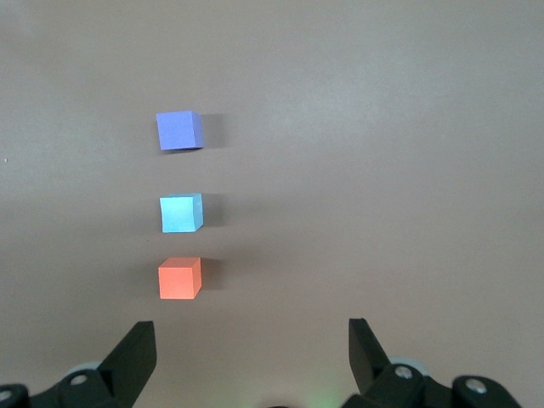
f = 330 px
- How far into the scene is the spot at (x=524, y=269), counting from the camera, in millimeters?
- 627 millimeters
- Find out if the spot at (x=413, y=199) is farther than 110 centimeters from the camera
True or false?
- false
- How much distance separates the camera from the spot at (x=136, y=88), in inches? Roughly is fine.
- 23 inches
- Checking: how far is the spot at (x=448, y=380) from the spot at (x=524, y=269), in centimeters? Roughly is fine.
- 27 centimeters
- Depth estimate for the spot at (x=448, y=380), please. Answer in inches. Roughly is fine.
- 26 inches
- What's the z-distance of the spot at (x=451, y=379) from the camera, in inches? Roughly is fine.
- 26 inches
